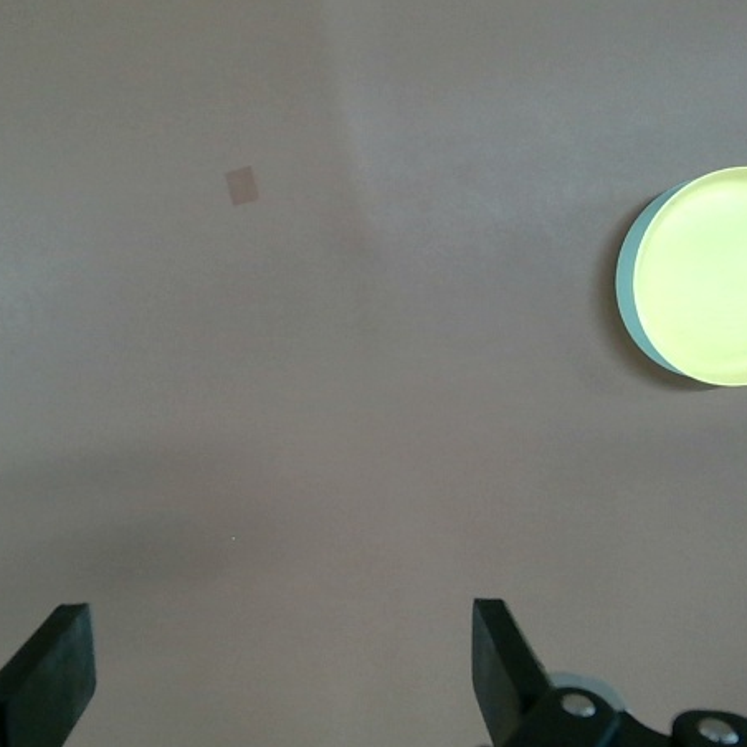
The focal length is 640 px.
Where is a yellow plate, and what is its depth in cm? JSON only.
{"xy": [741, 268], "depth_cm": 56.2}
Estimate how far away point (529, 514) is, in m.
0.592
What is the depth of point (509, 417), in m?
0.582
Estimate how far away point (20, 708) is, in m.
0.116
